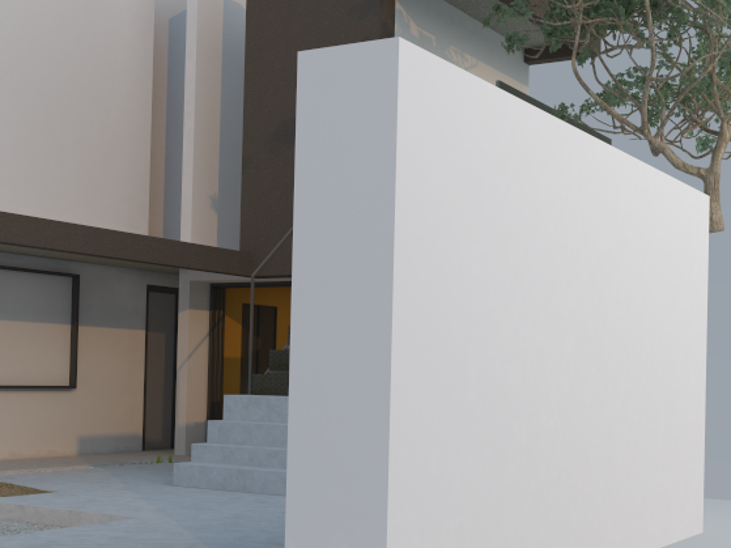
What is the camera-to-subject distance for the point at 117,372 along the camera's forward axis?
540 inches

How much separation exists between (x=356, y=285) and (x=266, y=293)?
10.3 m

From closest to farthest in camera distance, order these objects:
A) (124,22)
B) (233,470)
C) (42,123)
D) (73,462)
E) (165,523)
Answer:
(165,523) < (233,470) < (73,462) < (42,123) < (124,22)

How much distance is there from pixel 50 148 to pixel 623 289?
8.24 metres

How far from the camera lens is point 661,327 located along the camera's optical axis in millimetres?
7143

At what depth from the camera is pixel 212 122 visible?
46.1 feet

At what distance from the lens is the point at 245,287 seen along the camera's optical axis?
13.7 metres

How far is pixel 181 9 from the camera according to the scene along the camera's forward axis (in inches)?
597

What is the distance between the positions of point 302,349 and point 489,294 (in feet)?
3.18

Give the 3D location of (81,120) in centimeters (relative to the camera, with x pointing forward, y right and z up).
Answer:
(1342, -320, 172)

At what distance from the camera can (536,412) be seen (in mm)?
5561

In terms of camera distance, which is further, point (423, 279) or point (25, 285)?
point (25, 285)

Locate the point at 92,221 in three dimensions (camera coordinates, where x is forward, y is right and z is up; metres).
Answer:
(13.49, -3.12, 0.59)

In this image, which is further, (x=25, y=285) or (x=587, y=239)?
(x=25, y=285)

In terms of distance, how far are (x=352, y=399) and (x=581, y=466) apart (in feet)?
6.52

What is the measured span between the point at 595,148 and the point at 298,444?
102 inches

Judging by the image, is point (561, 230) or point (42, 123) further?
point (42, 123)

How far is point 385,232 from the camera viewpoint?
4508mm

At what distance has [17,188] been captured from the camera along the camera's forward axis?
12.6 meters

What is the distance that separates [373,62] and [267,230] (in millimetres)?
8134

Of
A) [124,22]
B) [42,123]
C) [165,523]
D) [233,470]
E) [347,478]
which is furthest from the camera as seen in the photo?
[124,22]

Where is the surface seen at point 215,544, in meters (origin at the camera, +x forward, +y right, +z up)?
(6.16, -0.81, -1.45)

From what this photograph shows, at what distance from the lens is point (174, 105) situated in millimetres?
15079
